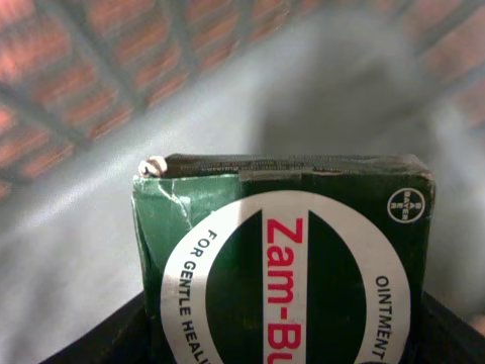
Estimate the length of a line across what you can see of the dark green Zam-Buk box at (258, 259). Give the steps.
Actual size ≈ 6.0 cm
Endpoints: (141, 259), (424, 259)
Size in pixels = 424 − 141 = 283 px
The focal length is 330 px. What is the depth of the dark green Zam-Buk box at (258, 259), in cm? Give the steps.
Depth = focal length × actual size / size in pixels = 330 × 6.0 / 283 = 7.0 cm
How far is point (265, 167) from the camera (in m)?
0.069
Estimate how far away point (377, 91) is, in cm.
23.6
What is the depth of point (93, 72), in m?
0.140
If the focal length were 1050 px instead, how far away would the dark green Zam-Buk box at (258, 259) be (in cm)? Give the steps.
Depth = focal length × actual size / size in pixels = 1050 × 6.0 / 283 = 22.3 cm
